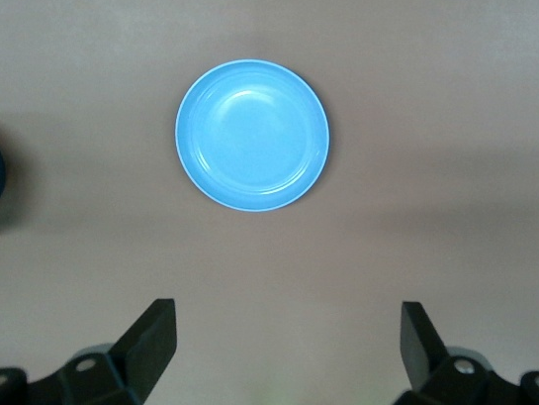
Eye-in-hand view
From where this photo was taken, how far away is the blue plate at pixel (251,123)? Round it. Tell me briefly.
20 in or so.
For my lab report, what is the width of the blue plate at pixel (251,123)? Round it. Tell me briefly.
Roughly 8 in.
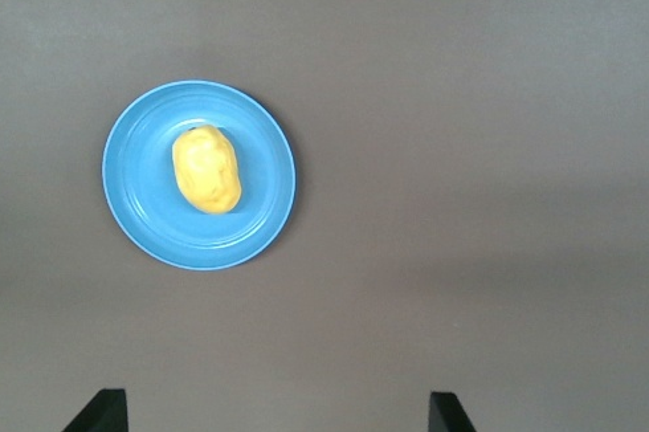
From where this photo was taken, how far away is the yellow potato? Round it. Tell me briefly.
19 in or so.
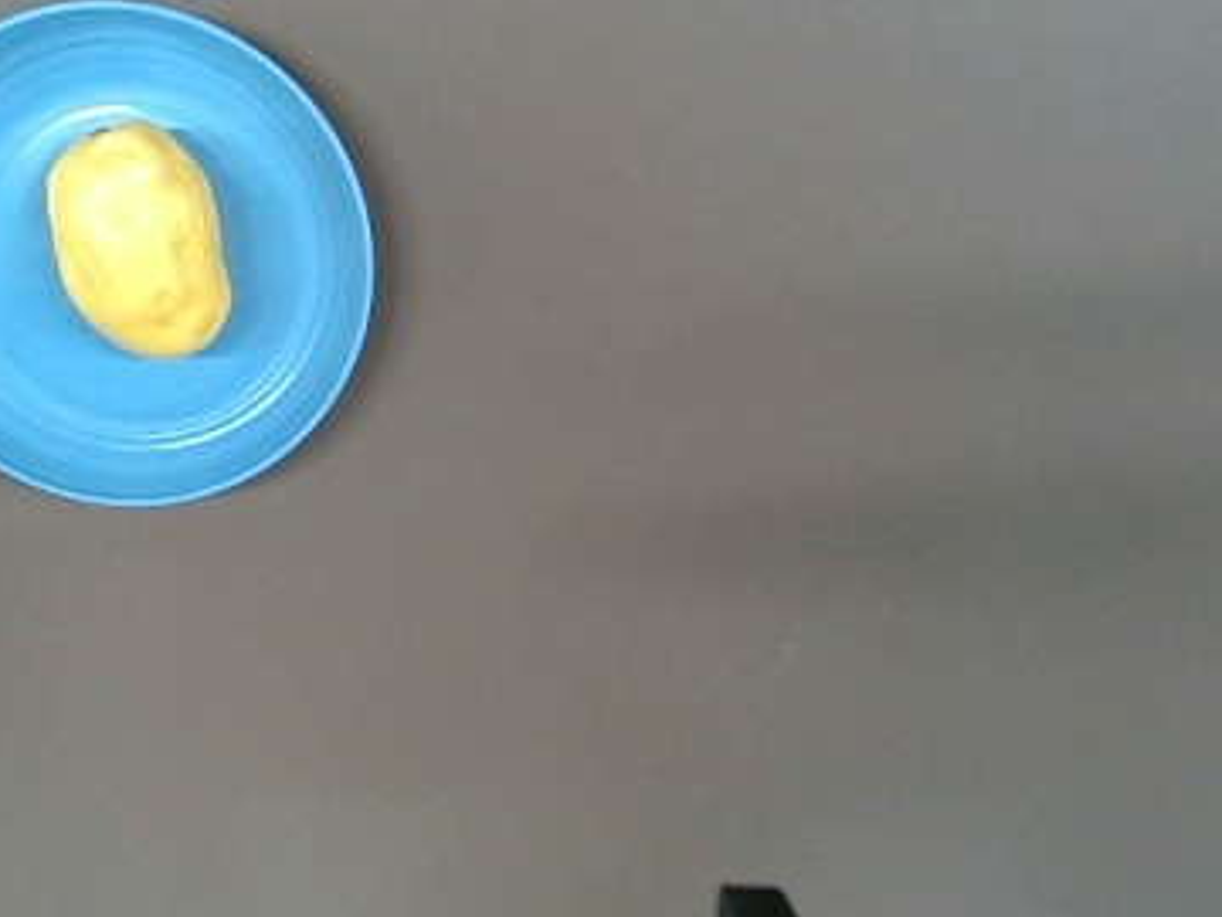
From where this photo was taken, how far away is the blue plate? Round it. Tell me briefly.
21 in or so.
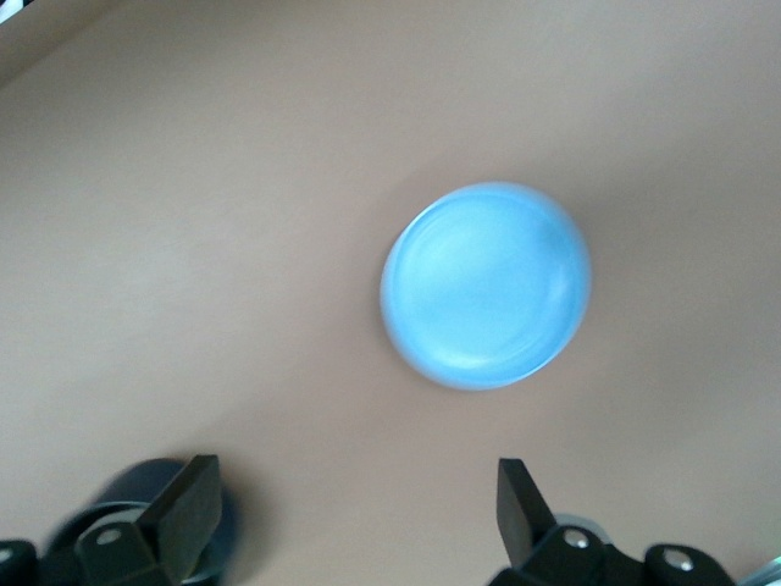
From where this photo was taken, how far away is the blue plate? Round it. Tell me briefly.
19 in or so.
